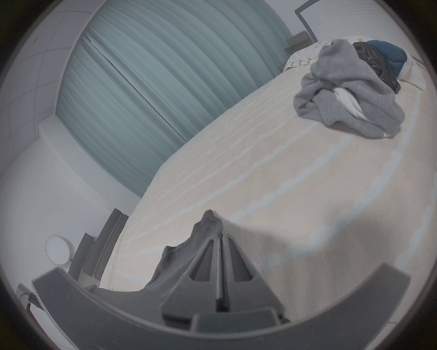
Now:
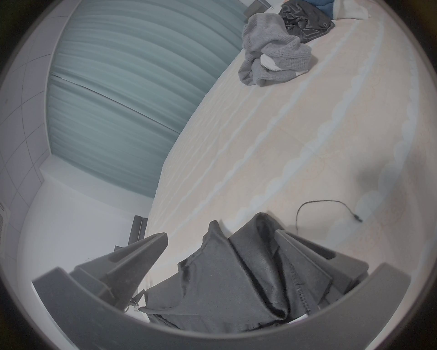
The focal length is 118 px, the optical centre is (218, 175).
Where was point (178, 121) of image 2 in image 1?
[189, 128]
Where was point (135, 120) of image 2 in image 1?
[146, 112]
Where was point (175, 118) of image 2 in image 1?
[186, 124]
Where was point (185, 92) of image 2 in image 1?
[206, 101]
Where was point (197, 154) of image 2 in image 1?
[210, 184]
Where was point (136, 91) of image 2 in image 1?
[157, 83]
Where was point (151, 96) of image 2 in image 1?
[170, 92]
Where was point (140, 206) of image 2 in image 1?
[123, 201]
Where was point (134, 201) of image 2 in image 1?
[119, 193]
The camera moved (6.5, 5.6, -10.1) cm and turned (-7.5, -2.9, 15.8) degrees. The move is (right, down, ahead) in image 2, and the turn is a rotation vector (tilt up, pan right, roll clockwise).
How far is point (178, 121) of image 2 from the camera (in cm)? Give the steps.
In image 1: (189, 128)
Lens distortion: small
Without the rotation = (189, 128) rotated by (7.5, 2.9, -15.8) degrees = (179, 120)
Disparity in x = 179 − 178 = 1 px, too small to triangulate
Depth by eye ≈ 131.8 cm
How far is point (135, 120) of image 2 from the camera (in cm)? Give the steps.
In image 1: (146, 112)
Lens distortion: too large to triangulate
Depth by eye ≈ 124.4 cm
